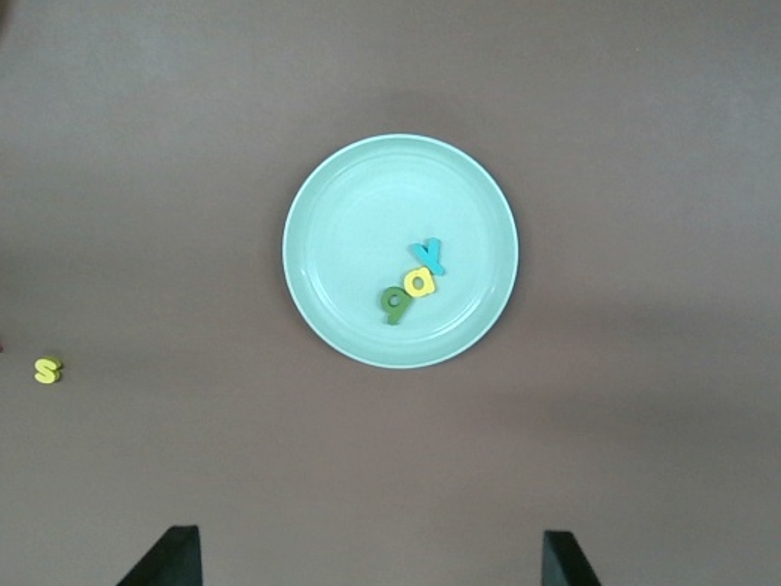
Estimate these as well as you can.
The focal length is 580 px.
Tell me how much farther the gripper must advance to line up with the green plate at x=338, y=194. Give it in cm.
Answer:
Approximately 34.9 centimeters.
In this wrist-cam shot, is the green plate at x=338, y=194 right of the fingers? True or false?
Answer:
False
